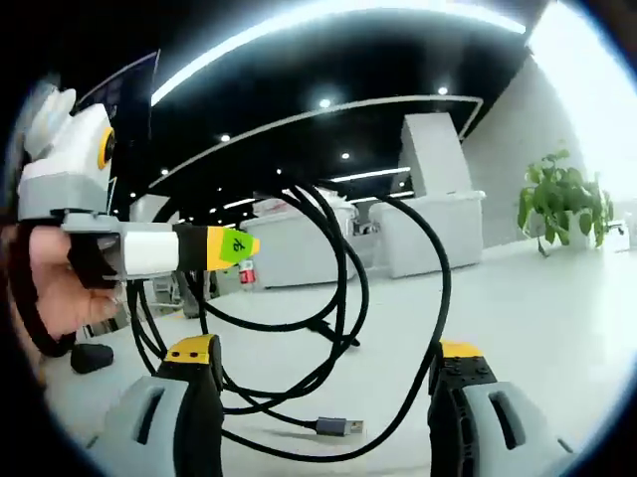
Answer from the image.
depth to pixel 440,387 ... 0.06 m
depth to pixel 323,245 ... 0.69 m
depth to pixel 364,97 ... 2.40 m
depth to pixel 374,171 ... 4.82 m
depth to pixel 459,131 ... 3.10 m
